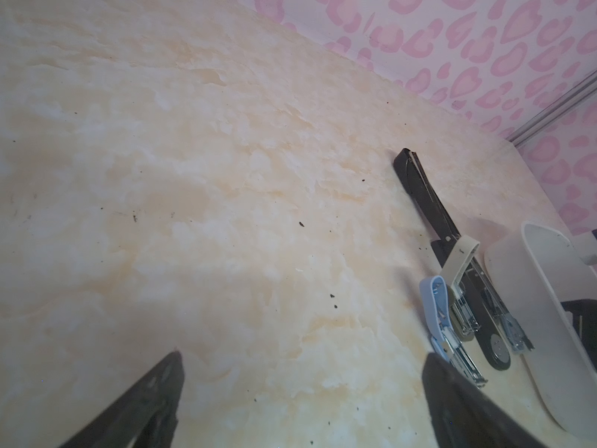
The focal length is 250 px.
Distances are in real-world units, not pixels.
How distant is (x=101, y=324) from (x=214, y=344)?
0.071 m

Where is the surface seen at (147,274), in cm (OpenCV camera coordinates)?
(-10.9, 3.4, 18.3)

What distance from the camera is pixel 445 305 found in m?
0.261

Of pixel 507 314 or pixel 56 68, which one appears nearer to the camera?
pixel 56 68

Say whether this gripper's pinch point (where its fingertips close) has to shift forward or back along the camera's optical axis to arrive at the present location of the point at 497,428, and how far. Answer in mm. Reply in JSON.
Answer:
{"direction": "back", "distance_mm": 35}

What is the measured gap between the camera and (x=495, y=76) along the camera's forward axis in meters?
0.611

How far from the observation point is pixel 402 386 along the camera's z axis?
0.740ft

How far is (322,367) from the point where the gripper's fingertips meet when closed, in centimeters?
12.6

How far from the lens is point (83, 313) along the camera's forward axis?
158mm

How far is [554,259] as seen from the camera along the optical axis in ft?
1.275

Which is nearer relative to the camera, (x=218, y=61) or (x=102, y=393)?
(x=102, y=393)

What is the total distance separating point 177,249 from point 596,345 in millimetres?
416

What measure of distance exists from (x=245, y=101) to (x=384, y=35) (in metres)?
0.392

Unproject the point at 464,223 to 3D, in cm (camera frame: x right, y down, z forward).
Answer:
(27.2, 0.0, 40.6)

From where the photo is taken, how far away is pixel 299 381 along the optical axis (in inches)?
7.55

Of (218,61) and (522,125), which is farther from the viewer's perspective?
(522,125)

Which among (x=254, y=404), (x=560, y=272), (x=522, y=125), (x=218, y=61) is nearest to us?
(x=254, y=404)

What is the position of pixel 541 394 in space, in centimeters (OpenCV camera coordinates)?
(28.1, 18.3, 28.5)

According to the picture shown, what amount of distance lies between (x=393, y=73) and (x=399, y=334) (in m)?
0.563

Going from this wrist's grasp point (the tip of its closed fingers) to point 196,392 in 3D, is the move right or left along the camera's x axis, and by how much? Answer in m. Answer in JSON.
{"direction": "left", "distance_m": 0.066}

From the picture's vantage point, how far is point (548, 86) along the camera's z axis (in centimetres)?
64.1

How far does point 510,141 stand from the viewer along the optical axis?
765 mm

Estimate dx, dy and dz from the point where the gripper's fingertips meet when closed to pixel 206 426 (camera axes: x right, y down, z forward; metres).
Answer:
(-0.057, 0.068, 0.063)

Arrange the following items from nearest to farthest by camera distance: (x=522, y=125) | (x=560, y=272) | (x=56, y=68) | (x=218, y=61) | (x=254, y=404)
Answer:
(x=254, y=404) < (x=56, y=68) < (x=218, y=61) < (x=560, y=272) < (x=522, y=125)

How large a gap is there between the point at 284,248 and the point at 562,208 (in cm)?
83.3

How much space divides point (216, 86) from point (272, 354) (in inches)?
11.40

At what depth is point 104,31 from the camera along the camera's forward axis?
0.274m
